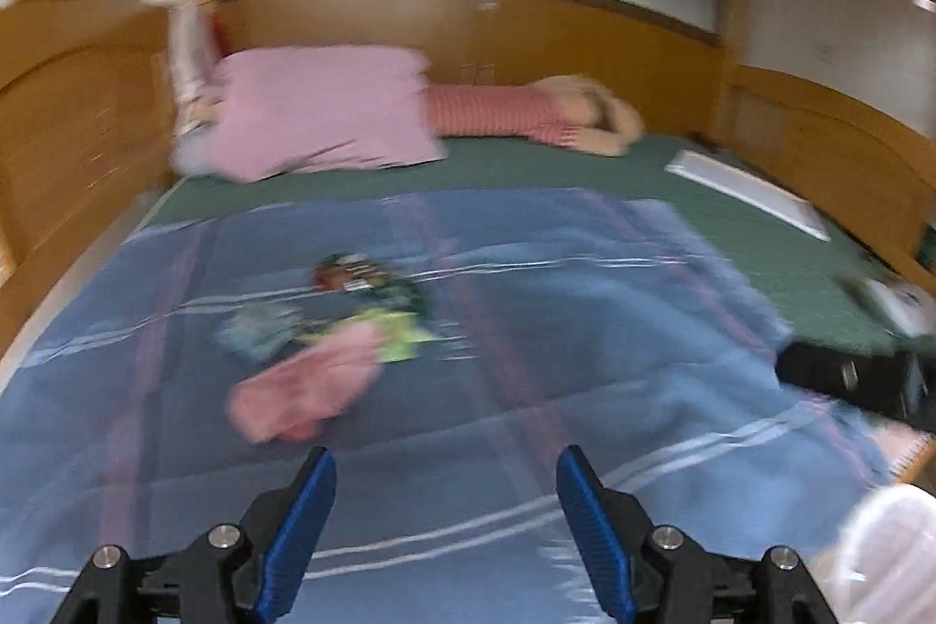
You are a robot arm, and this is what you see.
Which side should I shove the pink paper at (x=282, y=402) from, right or left, so it slides out of the frame across the closer side edge? Answer in JSON.
Answer: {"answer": "right"}
If the pink paper at (x=282, y=402) were pushed sideways toward the image's nearest edge, would it go left or right? Answer in JSON.
Answer: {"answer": "left"}
